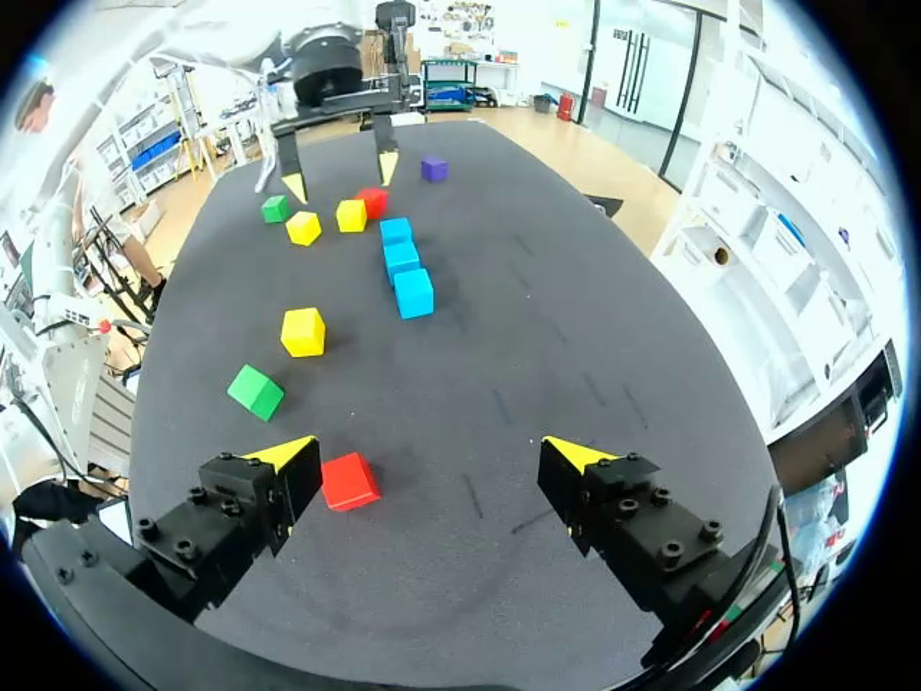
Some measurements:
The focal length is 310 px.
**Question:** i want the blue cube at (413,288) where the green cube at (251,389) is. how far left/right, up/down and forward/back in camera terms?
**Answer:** left by 12.2 centimeters, down by 8.1 centimeters, back by 5.9 centimeters

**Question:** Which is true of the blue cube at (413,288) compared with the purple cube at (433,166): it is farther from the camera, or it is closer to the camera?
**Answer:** closer

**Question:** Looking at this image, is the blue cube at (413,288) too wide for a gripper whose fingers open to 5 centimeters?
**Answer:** no

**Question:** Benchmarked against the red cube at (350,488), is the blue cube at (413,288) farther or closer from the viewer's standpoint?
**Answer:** farther

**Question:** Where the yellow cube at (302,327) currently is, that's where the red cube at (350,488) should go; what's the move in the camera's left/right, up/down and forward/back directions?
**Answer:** left by 5.8 centimeters, up by 10.0 centimeters, forward by 6.9 centimeters

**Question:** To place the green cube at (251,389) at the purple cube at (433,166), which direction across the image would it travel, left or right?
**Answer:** right

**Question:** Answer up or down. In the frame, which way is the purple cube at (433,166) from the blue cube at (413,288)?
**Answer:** up

